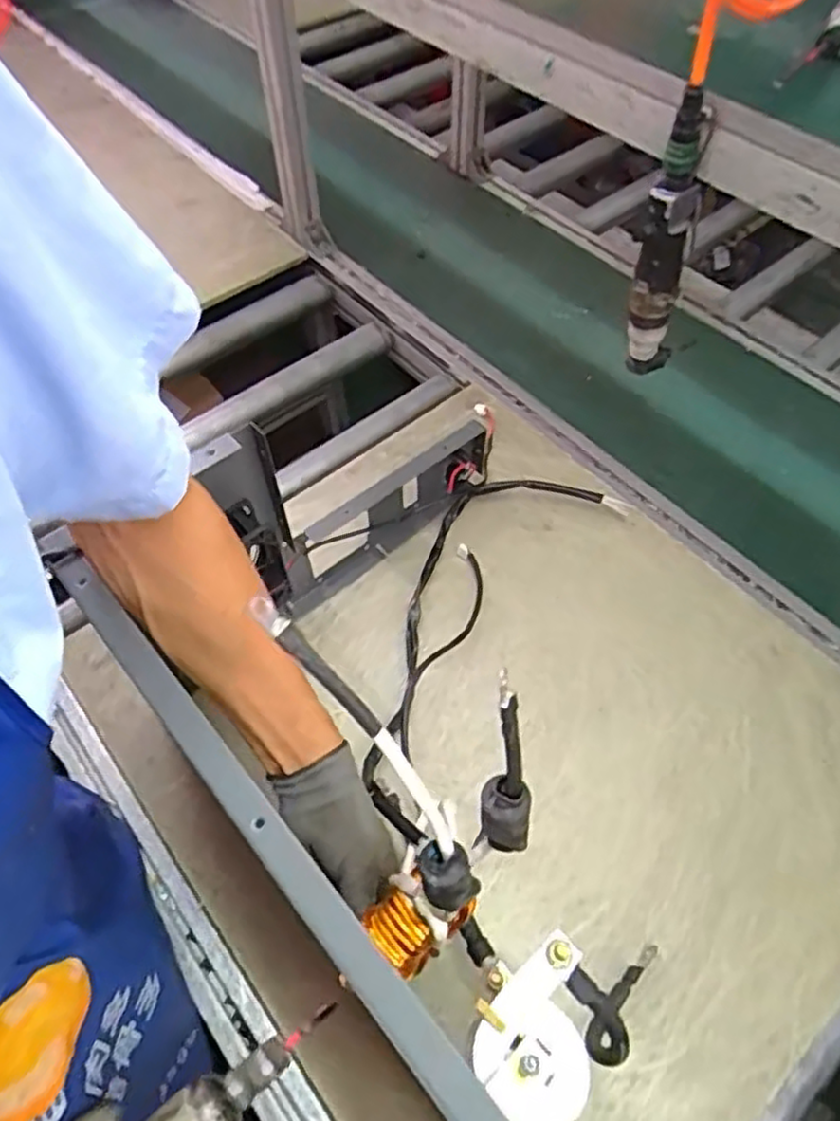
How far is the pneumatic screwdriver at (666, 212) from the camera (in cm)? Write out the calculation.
Edges: (697, 86), (639, 375)
Actual size across the line of sight ≈ 27.5 cm
Size in the image = sqrt((697 - 639)^2 + (375 - 86)^2) = 295 px
Focal length ≈ 700 px
Distance from the camera = focal length * actual size / size in the image = 700 * 27.5 / 295 = 65.3 cm
